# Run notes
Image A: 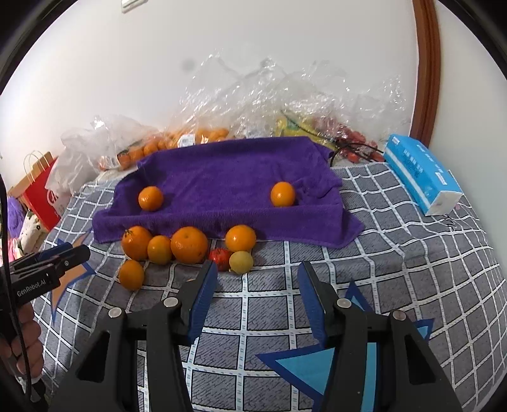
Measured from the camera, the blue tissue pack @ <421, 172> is 216 mm away.
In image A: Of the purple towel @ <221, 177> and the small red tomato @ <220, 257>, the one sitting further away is the purple towel.
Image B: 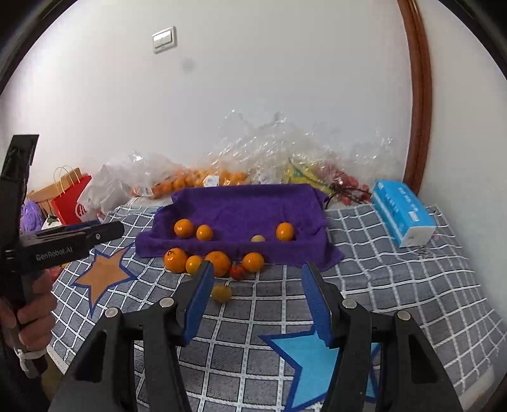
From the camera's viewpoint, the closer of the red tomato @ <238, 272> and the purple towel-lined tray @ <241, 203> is the red tomato.
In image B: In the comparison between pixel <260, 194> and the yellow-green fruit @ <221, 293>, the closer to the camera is the yellow-green fruit @ <221, 293>.
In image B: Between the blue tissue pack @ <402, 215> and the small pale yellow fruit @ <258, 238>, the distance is 274 mm.
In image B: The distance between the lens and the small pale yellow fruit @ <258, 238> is 337 mm.
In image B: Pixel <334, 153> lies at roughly 429 mm from the camera.
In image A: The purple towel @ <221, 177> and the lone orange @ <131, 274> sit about 214 mm from each other.
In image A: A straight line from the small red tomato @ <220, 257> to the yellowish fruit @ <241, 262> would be 24 mm long.
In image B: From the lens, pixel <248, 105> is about 502 mm away.
